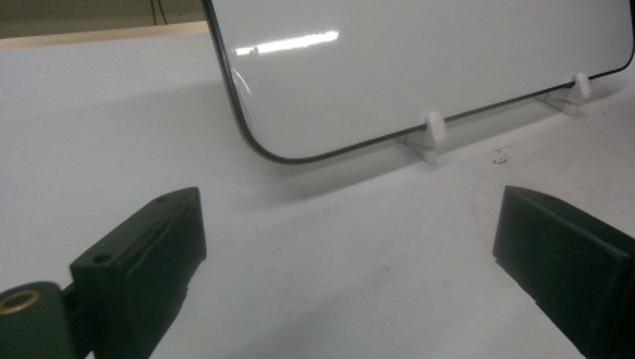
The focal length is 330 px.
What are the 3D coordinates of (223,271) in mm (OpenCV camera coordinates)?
(-47, 46, 161)

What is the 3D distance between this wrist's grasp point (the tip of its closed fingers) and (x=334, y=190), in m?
0.092

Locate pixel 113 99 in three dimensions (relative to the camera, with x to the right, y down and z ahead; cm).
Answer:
(-16.6, -6.5, 26.1)

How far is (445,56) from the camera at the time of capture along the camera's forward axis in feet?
0.725

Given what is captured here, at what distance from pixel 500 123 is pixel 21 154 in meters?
0.356

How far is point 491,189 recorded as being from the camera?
0.216 m

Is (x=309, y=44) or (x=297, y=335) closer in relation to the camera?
(x=297, y=335)

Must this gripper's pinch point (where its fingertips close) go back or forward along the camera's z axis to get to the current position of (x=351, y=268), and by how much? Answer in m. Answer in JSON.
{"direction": "forward", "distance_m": 0.053}

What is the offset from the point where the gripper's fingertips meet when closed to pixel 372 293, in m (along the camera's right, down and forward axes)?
(0.017, 0.048, 0.044)

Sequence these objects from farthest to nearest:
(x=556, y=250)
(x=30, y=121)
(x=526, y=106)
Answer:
1. (x=526, y=106)
2. (x=30, y=121)
3. (x=556, y=250)

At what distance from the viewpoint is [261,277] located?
160 mm

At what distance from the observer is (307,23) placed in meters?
0.183

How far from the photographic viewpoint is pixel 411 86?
0.210m

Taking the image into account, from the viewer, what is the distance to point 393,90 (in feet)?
0.674

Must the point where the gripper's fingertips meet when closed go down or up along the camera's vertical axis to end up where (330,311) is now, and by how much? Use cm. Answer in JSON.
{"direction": "down", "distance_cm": 5.3}

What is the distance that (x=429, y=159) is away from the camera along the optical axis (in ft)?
0.750

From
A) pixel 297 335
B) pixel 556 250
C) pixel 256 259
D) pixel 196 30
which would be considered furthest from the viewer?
pixel 196 30

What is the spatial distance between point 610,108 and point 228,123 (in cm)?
35.4

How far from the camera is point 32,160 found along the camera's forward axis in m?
0.207

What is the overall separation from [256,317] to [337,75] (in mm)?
137

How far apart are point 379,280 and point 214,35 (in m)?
0.149

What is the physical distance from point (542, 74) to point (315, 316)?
263 mm

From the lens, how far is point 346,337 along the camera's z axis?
0.465 feet

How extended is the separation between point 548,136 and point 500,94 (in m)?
0.065

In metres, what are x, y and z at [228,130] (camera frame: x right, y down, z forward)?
(-0.067, -0.036, 0.242)

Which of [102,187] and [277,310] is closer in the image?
[277,310]

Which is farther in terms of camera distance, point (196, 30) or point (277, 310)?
point (196, 30)
